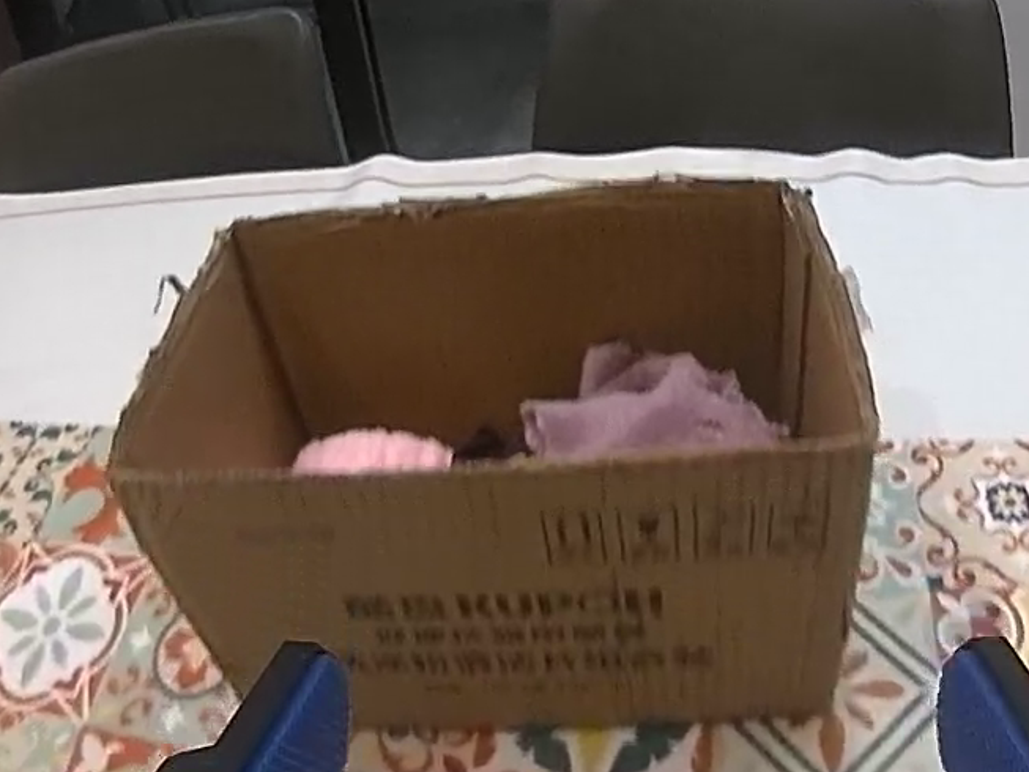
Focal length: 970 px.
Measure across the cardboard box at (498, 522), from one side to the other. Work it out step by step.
Physical span ≈ 20.4 cm
Edge pixels: (484, 200), (507, 728)
Span in pixels = √((507 - 484)² + (728 - 200)²) = 529 px
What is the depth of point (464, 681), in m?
0.33
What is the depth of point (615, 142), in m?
0.76
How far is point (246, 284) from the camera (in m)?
0.39
